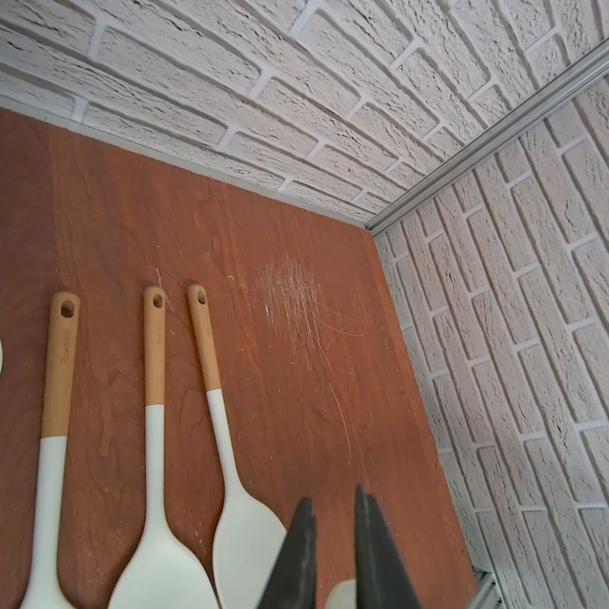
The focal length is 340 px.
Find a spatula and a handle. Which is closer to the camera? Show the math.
Spatula: pixel (249, 536), depth ≈ 34.4 cm
Handle: pixel (66, 305), depth ≈ 31.0 cm
Compare the depths: 31.0 < 34.4
Closer to the camera: handle
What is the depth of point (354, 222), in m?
0.78
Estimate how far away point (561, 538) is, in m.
0.59
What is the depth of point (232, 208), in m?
0.55
